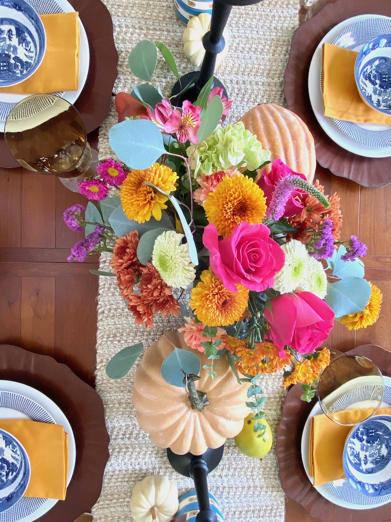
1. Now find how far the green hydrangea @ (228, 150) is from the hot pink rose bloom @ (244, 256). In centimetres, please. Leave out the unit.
14.6
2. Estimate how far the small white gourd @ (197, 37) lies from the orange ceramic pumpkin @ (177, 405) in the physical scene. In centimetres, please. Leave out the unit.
65.1
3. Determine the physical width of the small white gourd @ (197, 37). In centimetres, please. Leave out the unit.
8.4
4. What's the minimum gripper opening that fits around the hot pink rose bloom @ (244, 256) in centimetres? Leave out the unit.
8.9
